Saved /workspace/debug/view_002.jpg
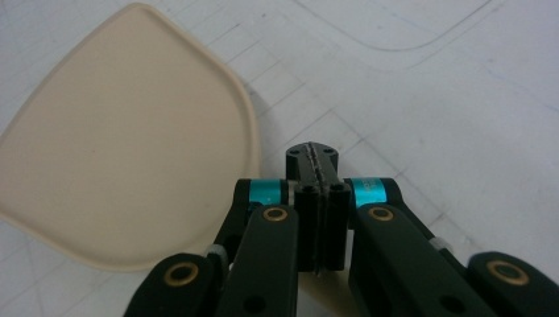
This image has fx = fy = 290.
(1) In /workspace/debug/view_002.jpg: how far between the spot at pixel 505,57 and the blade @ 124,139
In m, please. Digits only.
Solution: 0.166
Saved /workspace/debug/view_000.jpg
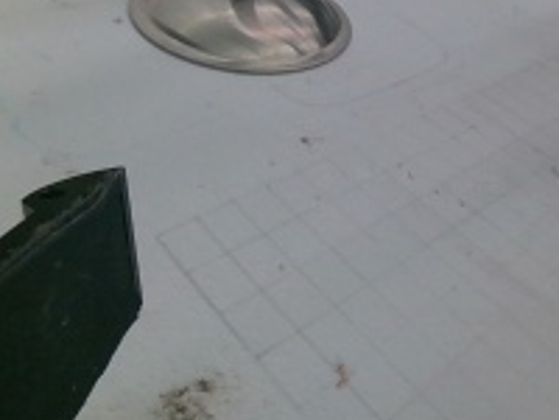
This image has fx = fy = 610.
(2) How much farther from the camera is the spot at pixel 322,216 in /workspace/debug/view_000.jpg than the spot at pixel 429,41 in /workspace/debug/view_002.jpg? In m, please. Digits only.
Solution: 0.161
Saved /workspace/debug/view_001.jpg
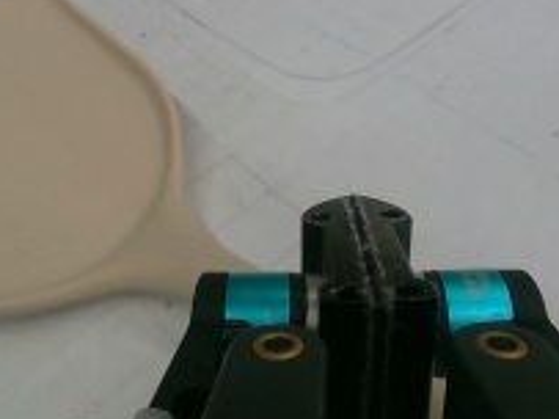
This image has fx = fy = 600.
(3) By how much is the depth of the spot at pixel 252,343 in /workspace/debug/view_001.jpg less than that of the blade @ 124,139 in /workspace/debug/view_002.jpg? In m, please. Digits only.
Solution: 0.060
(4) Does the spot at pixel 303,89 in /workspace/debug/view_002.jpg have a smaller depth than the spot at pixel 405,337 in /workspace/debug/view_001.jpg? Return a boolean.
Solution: False
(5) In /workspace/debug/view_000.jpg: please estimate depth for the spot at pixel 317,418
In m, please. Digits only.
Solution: 0.217
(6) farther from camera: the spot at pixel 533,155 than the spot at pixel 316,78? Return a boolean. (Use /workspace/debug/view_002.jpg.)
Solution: False
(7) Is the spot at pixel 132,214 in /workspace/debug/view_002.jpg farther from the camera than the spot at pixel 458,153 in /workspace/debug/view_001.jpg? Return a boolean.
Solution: False
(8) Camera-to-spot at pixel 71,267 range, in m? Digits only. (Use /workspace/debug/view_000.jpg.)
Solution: 0.073
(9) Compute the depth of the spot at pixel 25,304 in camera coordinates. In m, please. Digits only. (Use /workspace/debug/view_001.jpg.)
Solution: 0.156
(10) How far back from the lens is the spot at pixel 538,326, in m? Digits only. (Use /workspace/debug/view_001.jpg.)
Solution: 0.072
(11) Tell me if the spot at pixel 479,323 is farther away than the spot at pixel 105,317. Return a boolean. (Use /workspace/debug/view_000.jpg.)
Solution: True
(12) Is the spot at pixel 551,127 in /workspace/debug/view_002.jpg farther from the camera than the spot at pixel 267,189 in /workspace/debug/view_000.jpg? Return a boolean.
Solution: False
